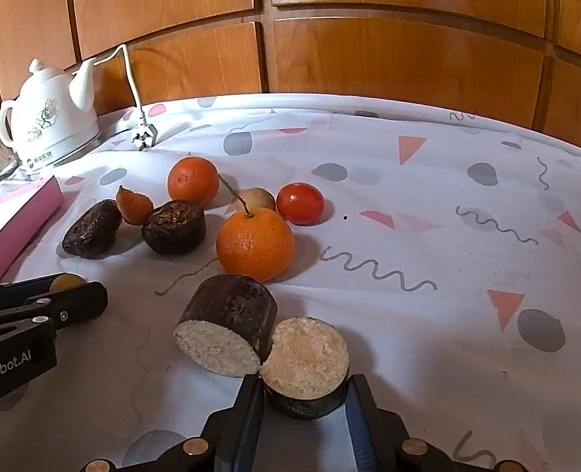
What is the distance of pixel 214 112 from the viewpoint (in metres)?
0.442

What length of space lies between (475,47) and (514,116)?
0.107 meters

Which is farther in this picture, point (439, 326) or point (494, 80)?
point (494, 80)

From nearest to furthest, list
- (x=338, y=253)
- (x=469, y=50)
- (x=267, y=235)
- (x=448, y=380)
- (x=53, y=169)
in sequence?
1. (x=448, y=380)
2. (x=267, y=235)
3. (x=338, y=253)
4. (x=469, y=50)
5. (x=53, y=169)

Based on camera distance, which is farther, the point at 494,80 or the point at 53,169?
the point at 53,169

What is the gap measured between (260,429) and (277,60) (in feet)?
1.483

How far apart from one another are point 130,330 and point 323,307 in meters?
0.096

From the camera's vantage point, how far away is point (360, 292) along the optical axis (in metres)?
0.159

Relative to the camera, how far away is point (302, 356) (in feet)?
0.360

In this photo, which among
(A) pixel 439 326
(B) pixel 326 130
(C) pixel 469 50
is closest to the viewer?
(A) pixel 439 326

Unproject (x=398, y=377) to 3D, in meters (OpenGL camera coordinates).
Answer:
(0.043, -0.055, -0.117)

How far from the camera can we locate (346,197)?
242mm

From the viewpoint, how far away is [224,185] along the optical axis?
0.868ft

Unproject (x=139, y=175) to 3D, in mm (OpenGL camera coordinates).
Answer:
(-146, 64, -297)

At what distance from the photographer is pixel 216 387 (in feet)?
0.385

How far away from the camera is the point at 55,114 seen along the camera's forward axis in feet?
1.237

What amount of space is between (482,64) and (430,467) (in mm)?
452

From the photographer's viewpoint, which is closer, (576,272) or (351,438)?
(351,438)

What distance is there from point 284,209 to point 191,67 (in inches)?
15.06

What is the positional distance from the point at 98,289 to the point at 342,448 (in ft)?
0.465

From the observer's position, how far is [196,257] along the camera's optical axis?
189 millimetres

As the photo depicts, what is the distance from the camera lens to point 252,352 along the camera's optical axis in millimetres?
110

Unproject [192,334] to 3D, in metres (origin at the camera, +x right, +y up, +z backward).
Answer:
(-0.037, -0.036, -0.116)
